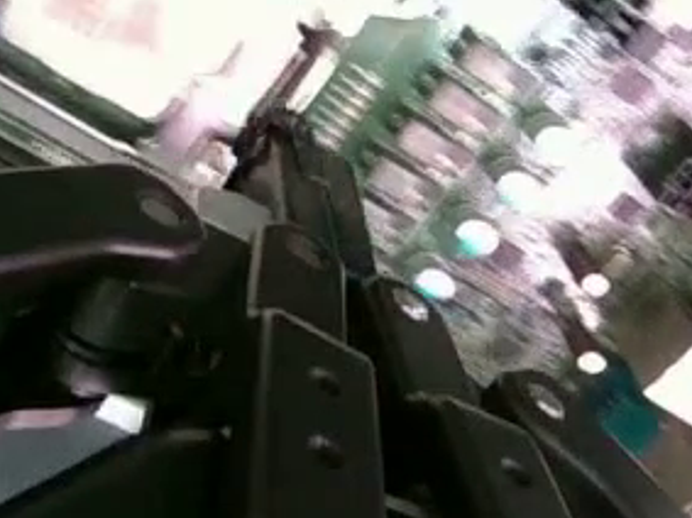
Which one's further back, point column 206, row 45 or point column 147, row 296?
point column 206, row 45

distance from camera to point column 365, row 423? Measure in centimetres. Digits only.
9.3

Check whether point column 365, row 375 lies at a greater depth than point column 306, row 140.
nope

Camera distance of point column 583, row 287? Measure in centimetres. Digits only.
22.7

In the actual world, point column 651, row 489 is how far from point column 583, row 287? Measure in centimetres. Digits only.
11.2

